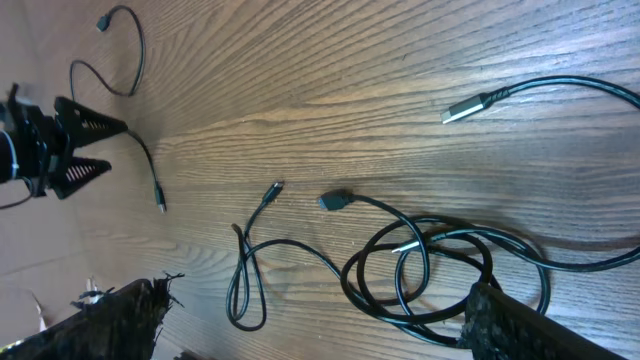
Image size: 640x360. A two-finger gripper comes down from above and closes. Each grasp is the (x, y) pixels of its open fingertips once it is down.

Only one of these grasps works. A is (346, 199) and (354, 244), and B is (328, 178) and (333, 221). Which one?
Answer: B

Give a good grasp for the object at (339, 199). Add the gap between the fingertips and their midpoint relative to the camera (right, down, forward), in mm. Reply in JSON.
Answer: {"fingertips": [[335, 181], [338, 220]], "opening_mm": 37, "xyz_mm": [18, 21, 298]}

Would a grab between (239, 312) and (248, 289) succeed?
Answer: No

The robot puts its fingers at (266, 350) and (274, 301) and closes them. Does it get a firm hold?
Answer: No

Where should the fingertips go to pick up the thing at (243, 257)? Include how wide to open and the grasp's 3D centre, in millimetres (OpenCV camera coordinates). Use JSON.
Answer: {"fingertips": [[226, 271], [262, 295]], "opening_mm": 67, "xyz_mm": [-93, 132, 409]}

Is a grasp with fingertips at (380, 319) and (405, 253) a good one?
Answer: Yes

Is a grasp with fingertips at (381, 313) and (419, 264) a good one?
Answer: Yes

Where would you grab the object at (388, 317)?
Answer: [[388, 306], [400, 271]]

